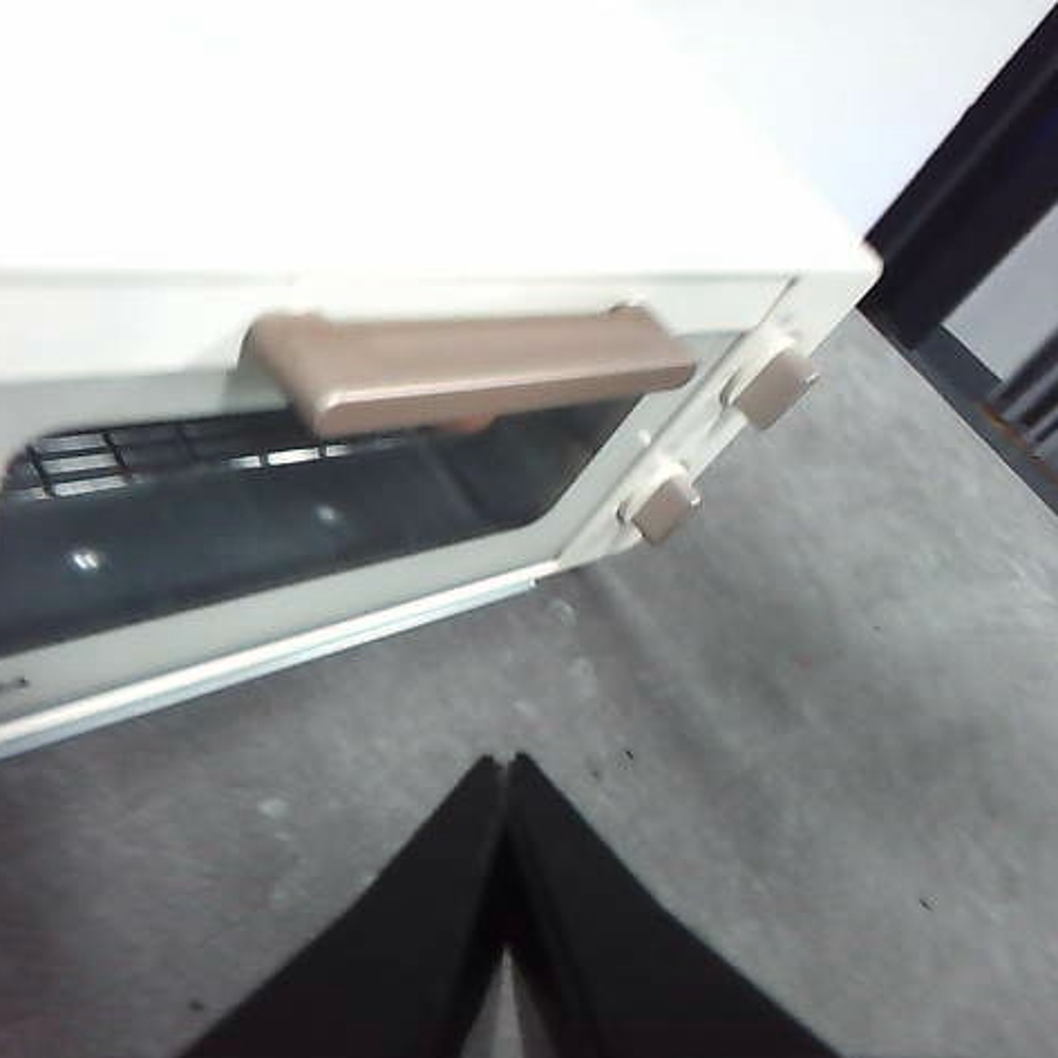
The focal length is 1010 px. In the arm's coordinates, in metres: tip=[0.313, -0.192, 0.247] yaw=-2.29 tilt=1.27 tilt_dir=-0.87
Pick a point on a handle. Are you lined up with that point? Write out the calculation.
Handle: pixel (367, 374)
Where the gripper would land, going straight down: below the image
Offset right in the image ≈ -0.023 m
Offset up in the image ≈ 0.110 m
Image right, in the arm's axes = (cos(yaw), sin(yaw)) = (cos(-2.29), sin(-2.29)) = (-0.659, -0.752)
Image up, in the arm's axes = (-sin(yaw), cos(yaw)) = (0.752, -0.659)
Move = offset right × image right + offset up × image up = -0.023 × (-0.659, -0.752) + 0.110 × (0.752, -0.659) = (0.098, -0.055) m
New position = tip + move = (0.313, -0.192) + (0.098, -0.055) = (0.411, -0.247) m
Length of the move = √(0.098² + (-0.055)²) = 0.112 m
Lined up (within 0.02 m)? 0.112 ≥ 0.02, so no
